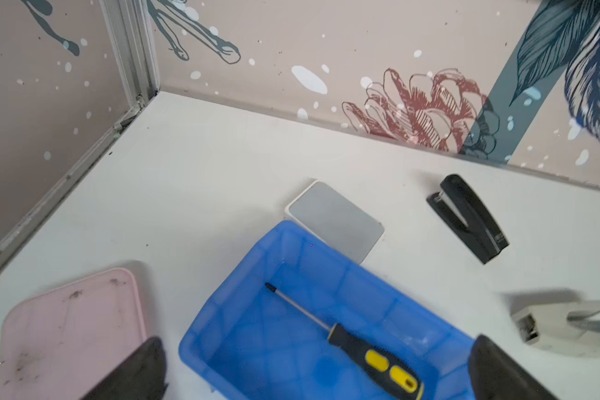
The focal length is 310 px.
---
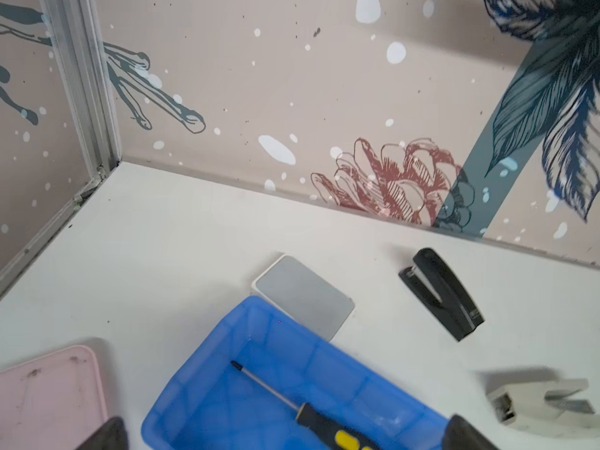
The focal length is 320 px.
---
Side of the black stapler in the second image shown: right.
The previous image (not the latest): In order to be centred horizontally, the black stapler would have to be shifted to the left.
